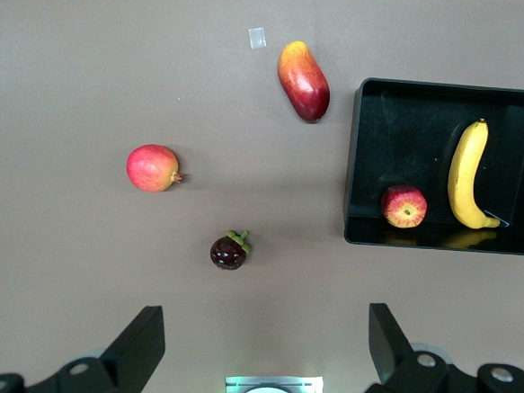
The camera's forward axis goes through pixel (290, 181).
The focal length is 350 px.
Please report the offset of the oblong mango from the fingertips as a signed x, y, z triple in centimeters along the camera axes x right, y up, z backward. [3.2, 21.0, -35.2]
What are the coordinates, in centimeters, of the small red-yellow apple in a camera-centered frame with axes x right, y up, z backward? [17.9, -3.8, -54.9]
Assuming camera axes x right, y up, z backward, what's the position vector of the dark mangosteen with respect to the gripper fingertips, in centimeters? [-9.5, -5.6, -42.1]
